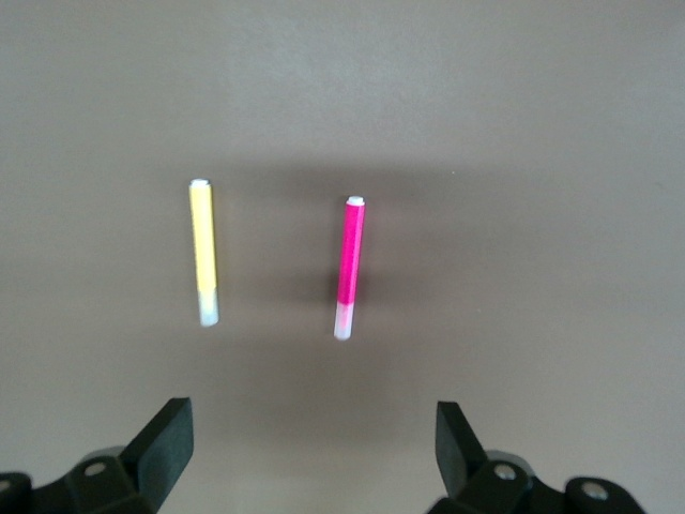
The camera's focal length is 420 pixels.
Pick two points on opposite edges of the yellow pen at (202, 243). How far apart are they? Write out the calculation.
Physical span: about 13.6 cm
Endpoints: (199, 179), (208, 325)
Apparent span = sqrt((208 - 199)^2 + (325 - 179)^2) = 146 px
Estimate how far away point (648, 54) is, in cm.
32.3
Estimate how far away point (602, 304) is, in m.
0.391
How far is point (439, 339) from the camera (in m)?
0.402
